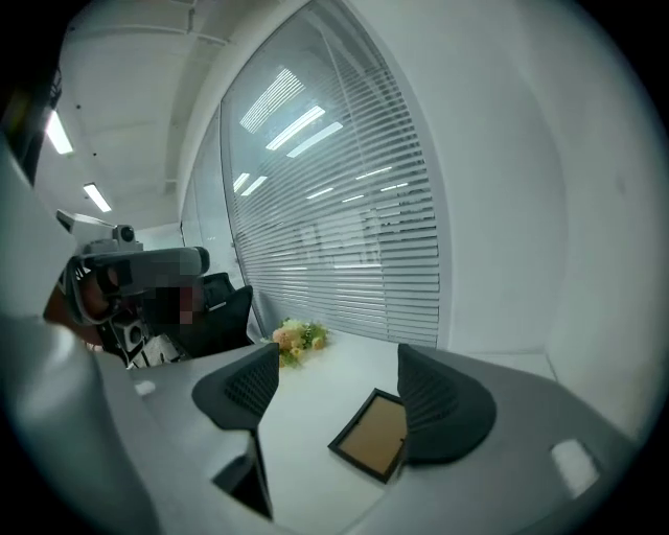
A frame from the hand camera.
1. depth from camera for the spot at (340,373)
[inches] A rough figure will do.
14 inches
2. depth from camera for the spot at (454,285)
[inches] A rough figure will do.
12 inches
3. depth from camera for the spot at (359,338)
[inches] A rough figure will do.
20 inches
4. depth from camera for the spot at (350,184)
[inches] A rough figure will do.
17 inches
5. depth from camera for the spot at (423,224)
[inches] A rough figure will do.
14 inches
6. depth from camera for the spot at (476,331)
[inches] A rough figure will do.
12 inches
